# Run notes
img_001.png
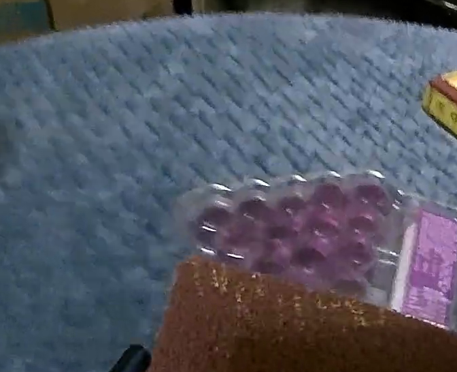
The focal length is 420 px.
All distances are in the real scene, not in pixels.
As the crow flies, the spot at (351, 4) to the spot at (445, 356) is 31.1 in.
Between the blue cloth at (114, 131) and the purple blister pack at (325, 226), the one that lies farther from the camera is the blue cloth.
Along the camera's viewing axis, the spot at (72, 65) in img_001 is 10.8 in out.
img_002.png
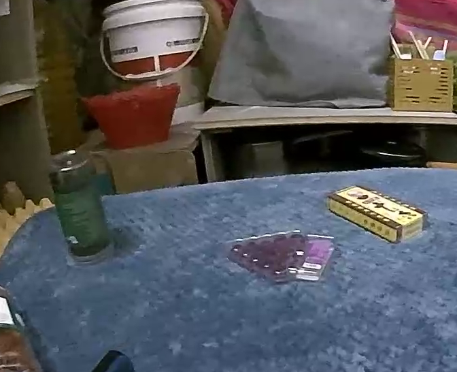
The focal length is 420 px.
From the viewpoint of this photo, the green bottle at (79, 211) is 17.7 in away.
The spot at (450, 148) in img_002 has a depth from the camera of 39.1 in.
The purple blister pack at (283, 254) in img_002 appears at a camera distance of 17.1 in.
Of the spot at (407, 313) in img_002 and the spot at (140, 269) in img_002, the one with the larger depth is the spot at (140, 269) in img_002.
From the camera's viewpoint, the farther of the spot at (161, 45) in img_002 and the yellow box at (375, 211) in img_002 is the spot at (161, 45) in img_002.
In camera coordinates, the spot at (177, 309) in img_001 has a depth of 4.2 in.
